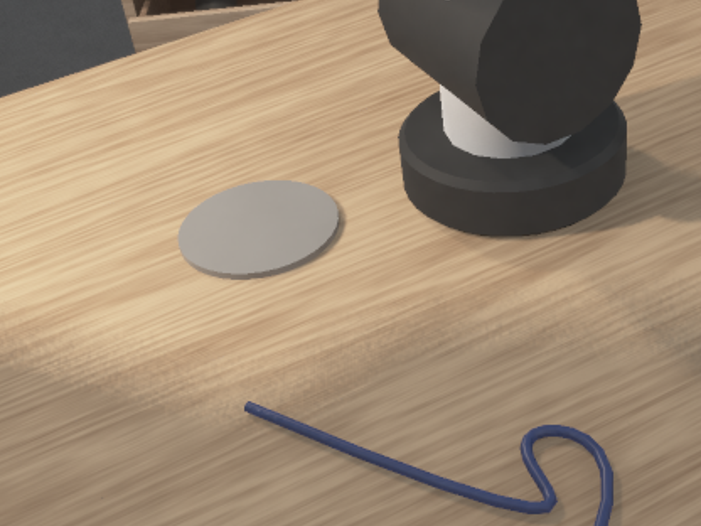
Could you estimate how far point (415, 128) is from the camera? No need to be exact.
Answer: 66 centimetres
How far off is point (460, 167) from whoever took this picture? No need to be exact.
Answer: 62 centimetres
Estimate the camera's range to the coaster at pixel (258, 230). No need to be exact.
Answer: 65 centimetres
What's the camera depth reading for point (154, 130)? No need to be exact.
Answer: 77 centimetres
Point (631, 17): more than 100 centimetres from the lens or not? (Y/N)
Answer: N
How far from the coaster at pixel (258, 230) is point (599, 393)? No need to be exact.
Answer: 22 centimetres
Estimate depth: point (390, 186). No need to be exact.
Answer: 68 centimetres
